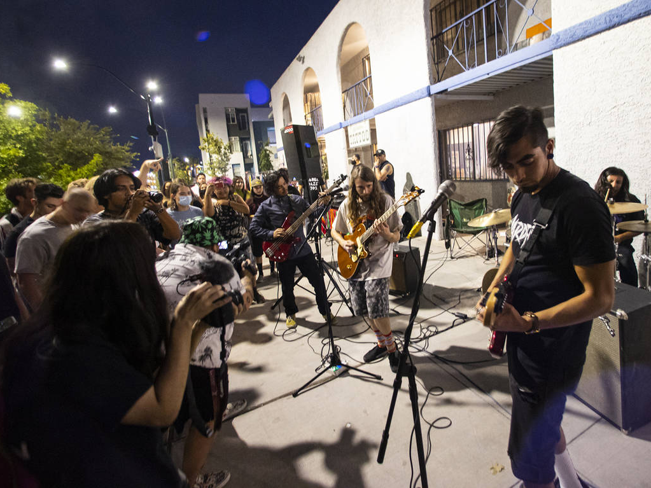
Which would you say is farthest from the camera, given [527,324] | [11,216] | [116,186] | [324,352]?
[11,216]

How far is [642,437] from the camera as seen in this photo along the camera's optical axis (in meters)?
2.18

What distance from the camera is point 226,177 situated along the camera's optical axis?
17.6 feet

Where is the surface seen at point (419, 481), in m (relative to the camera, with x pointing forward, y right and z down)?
(2.17, 0.60, 1.51)

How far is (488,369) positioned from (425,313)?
1431 mm

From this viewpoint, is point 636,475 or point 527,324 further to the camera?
point 636,475

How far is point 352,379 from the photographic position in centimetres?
333

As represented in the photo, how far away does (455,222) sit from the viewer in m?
7.01

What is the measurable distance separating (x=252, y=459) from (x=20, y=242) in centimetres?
250

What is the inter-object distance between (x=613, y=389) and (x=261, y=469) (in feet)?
8.16

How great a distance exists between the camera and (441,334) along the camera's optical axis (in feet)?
13.0

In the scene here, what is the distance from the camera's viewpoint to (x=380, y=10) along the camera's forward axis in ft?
29.0

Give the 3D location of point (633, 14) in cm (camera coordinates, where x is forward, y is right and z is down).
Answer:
(377, 354, -264)

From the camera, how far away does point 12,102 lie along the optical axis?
48.4 feet

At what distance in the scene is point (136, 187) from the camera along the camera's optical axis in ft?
11.0

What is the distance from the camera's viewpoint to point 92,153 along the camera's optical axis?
76.4ft

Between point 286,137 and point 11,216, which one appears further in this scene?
point 286,137

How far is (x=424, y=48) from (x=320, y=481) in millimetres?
8448

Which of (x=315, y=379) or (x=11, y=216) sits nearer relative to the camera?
(x=315, y=379)

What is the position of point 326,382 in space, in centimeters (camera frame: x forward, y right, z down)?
(336, 1, 134)

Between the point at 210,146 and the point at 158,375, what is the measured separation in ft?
97.3

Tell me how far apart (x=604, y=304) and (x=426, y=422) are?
1753 mm

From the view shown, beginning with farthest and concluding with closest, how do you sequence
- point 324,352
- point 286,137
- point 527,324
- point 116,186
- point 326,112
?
point 326,112, point 286,137, point 324,352, point 116,186, point 527,324
